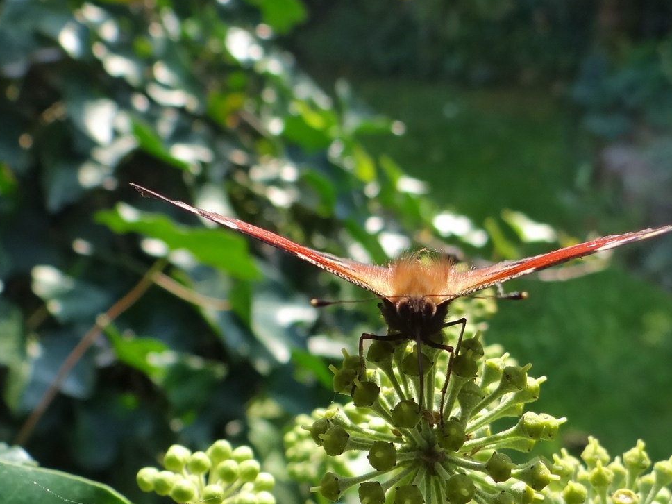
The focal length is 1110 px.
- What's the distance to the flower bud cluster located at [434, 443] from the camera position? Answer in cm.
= 10.6
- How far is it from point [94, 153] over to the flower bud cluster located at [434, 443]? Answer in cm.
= 14.6
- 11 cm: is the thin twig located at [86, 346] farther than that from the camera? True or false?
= True.
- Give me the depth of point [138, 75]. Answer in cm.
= 25.1
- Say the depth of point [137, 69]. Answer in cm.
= 25.1
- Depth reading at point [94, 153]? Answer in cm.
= 23.1
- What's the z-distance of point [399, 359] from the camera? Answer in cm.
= 11.0
